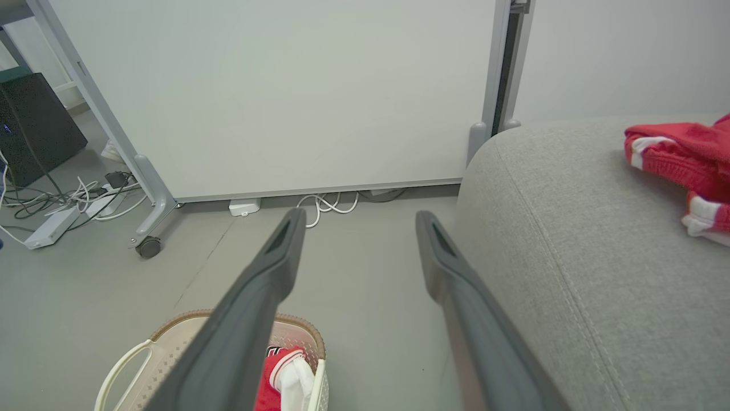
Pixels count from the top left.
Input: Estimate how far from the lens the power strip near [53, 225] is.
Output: The depth is 0.989 meters.
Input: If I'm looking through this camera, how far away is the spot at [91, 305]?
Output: It's roughly 0.696 meters from the lens.
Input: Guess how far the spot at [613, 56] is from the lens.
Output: It's about 0.575 meters away.
